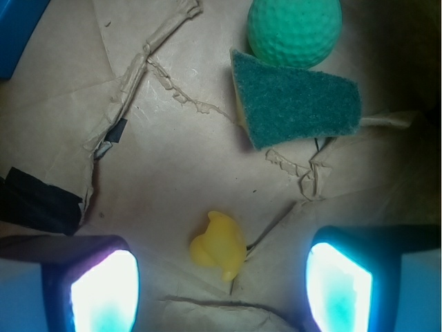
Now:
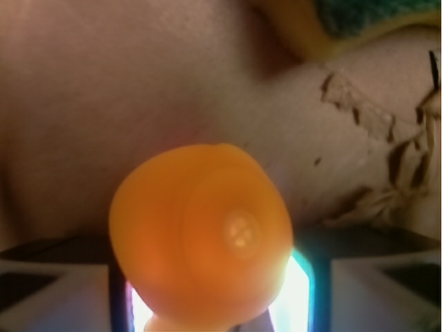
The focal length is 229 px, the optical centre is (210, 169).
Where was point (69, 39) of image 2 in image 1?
[168, 138]
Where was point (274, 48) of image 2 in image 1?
[246, 141]
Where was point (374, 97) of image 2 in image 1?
[288, 157]
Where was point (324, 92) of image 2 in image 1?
[266, 156]
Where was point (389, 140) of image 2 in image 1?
[298, 174]
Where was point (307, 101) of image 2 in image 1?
[260, 160]
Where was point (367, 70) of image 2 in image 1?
[284, 147]
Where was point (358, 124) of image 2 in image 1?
[282, 168]
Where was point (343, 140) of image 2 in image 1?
[277, 175]
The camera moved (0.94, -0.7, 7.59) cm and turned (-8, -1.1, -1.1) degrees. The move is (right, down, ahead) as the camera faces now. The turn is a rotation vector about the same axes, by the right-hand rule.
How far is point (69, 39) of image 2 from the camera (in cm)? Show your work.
Match in image 1: (168, 138)
Lens distortion: too large to triangulate
Depth: about 4.4 cm
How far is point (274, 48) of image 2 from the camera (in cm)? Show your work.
Match in image 1: (246, 141)
Lens distortion: small
With the camera's turn undone = (246, 141) rotated by (8, 1.1, 1.1) degrees = (252, 108)
Disparity in y = 108 - 48 = 60 px
Pixels from centre = 108 - 169 = -61 px
Depth = (focal length * move down - pixels from centre * move ahead) / disparity = (229 * (-0.7) - (-61) * 7.59) / 60 = (-160.3 - (-462.99)) / 60 = 302.69 / 60 = 5.0 cm
